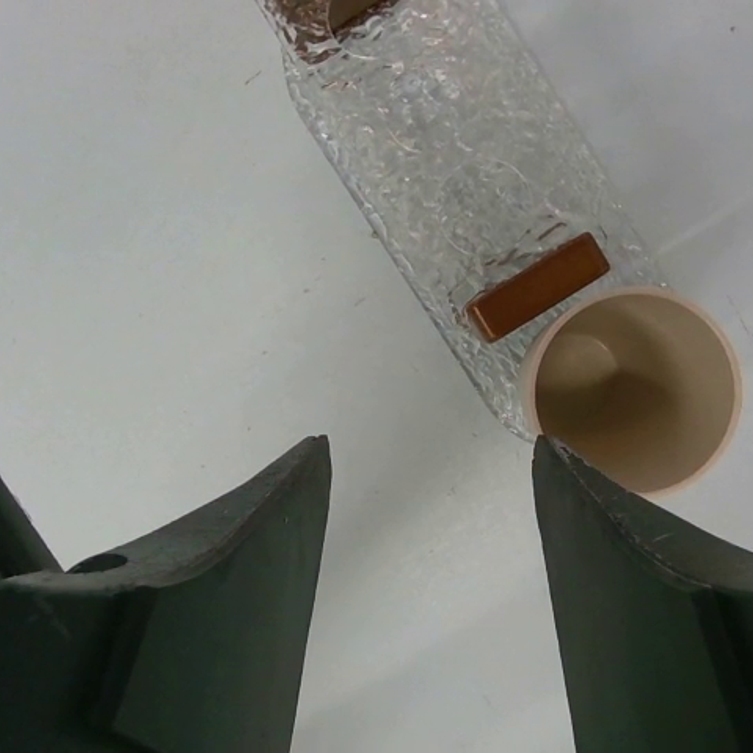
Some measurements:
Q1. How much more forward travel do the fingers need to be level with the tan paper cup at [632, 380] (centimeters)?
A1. About 11.3 cm along the axis.

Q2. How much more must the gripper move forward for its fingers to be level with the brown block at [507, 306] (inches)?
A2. Estimated 3.9 in.

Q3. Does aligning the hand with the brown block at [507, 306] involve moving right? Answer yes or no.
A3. yes

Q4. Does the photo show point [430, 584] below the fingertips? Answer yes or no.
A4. Yes.

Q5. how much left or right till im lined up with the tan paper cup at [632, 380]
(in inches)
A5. Approximately 4.0 in right.

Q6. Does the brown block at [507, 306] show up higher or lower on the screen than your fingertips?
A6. The brown block at [507, 306] is higher in the photo.

